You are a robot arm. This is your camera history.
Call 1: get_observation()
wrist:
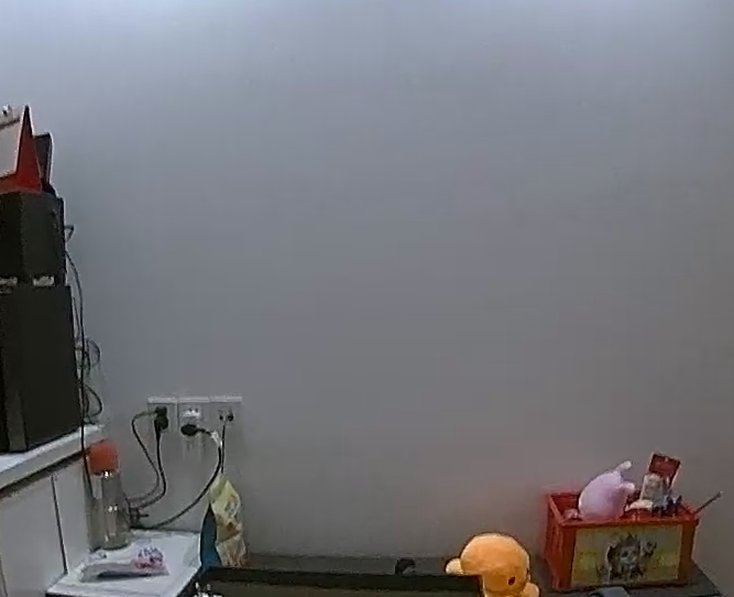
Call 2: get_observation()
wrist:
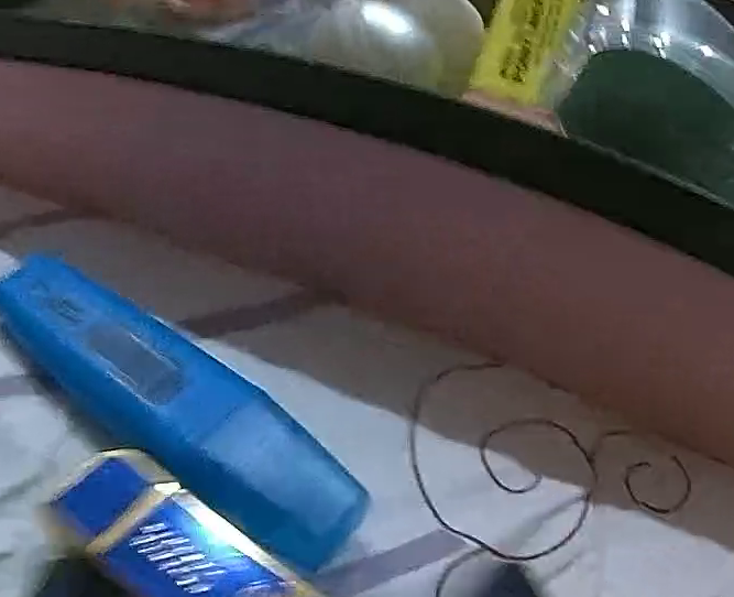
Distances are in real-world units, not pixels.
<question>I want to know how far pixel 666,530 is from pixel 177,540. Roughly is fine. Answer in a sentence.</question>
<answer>A straight line from pixel 666,530 to pixel 177,540 would be 10 cm long.</answer>
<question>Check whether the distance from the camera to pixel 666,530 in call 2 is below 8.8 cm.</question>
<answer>No.</answer>
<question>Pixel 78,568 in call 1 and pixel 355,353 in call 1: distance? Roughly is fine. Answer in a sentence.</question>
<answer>Between pixel 78,568 in call 1 and pixel 355,353 in call 1, the distance is 81 cm.</answer>
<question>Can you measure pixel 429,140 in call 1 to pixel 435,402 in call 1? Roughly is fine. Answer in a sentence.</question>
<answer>As the crow flies, pixel 429,140 in call 1 to pixel 435,402 in call 1 is 60 cm.</answer>
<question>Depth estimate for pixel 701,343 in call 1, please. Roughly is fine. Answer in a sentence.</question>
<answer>The depth of pixel 701,343 in call 1 is 149 cm.</answer>
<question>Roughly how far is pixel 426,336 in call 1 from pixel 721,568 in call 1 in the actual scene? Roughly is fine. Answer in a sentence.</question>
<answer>Between pixel 426,336 in call 1 and pixel 721,568 in call 1, the distance is 97 cm.</answer>
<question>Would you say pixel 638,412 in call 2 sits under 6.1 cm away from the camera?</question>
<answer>No.</answer>
